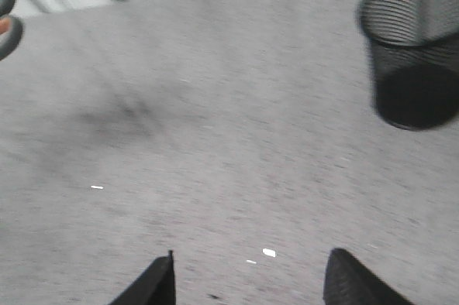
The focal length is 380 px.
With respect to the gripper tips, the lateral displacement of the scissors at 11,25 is 193 mm to the left.
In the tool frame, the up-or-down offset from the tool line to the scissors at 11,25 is 78 mm up.
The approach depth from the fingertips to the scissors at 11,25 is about 240 mm.
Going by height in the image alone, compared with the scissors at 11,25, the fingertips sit lower.
